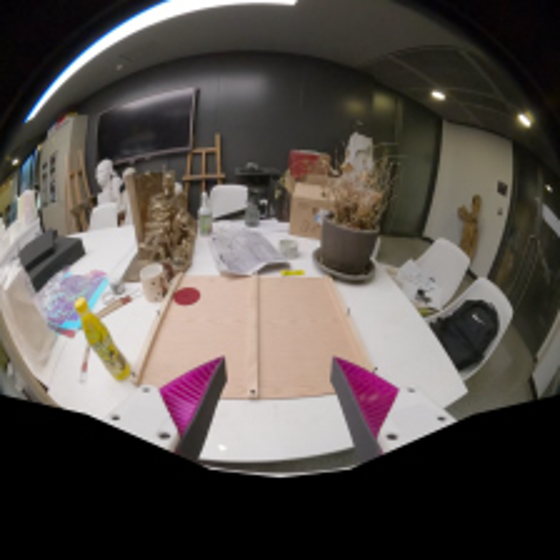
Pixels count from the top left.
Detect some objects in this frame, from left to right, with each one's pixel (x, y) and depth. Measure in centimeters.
1. white chair: [103, 216], 153.2 cm
2. beige mug: [153, 278], 58.8 cm
3. red round disc: [188, 296], 66.2 cm
4. wooden easel: [218, 176], 229.9 cm
5. white chair: [223, 198], 190.3 cm
6. clear glass bottle: [253, 206], 115.5 cm
7. wooden drawing board: [276, 338], 55.5 cm
8. cardboard box: [308, 206], 104.9 cm
9. potted dried plant: [351, 233], 72.2 cm
10. white chair: [443, 261], 124.0 cm

